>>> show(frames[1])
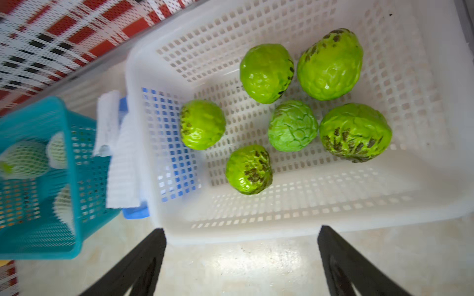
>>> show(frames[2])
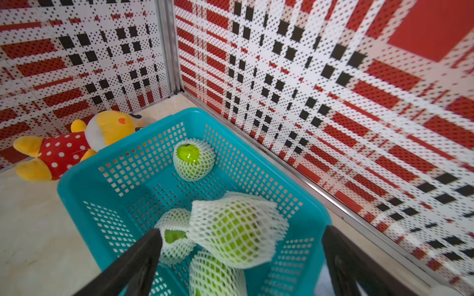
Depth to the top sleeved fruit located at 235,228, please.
Approximately 20.9 centimeters.
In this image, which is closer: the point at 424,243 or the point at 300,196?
Closer: the point at 300,196
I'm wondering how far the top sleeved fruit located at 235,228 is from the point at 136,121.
About 33.9 centimeters, straight-line.
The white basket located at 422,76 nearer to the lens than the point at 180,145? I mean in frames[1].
Yep
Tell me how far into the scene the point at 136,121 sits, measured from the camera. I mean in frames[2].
Looks like 39.4 centimeters.
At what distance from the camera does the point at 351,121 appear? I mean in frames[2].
Approximately 33.0 centimeters.
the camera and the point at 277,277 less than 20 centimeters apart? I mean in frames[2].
Nope
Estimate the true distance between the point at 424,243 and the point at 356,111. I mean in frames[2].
Estimated: 33.1 centimeters.
